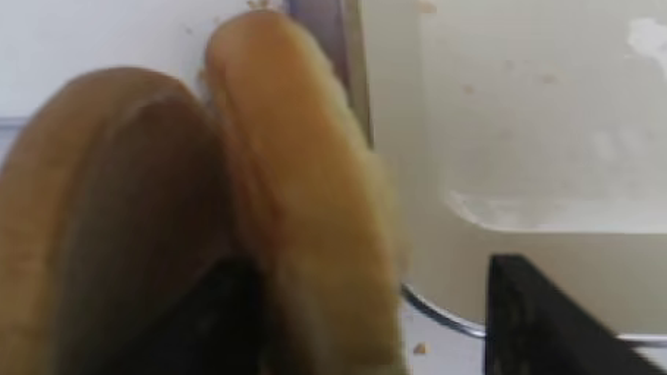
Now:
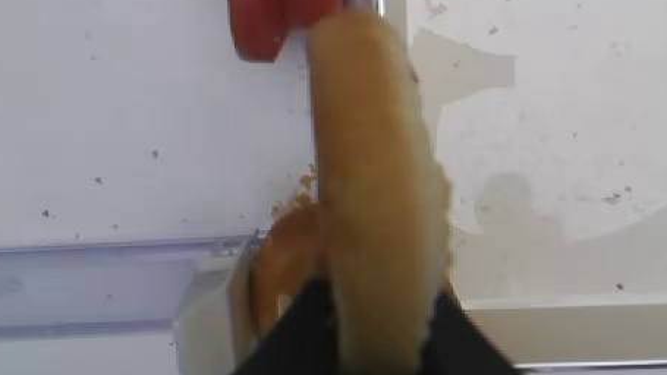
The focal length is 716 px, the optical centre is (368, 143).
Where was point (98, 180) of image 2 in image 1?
out of view
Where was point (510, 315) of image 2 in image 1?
[580, 246]
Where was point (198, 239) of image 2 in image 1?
hidden
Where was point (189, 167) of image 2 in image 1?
[58, 5]
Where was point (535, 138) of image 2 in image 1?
out of view
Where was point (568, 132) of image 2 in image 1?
out of view
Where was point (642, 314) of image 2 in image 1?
out of view
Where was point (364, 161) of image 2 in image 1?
moved
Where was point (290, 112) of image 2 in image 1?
out of view
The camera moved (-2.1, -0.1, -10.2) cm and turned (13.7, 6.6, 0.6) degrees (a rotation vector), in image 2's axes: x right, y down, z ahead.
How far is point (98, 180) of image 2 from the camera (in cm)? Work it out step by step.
Match in image 1: out of view, so can't triangulate
Depth ≈ 25.2 cm
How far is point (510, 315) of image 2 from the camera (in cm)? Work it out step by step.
Match in image 1: (580, 246)
Lens distortion: small
Without the rotation = (580, 246) rotated by (-13.7, -6.6, -0.6) degrees = (505, 423)
Disparity in y = 423 - 315 = 108 px
Pixels from centre = 423 - 143 = 280 px
Depth = (focal length * move down - pixels from centre * move ahead) / disparity = (716 * (-0.1) - 280 * (-10.2)) / 108 = (-71.6 - (-2856)) / 108 = 2784.4 / 108 = 25.8 cm
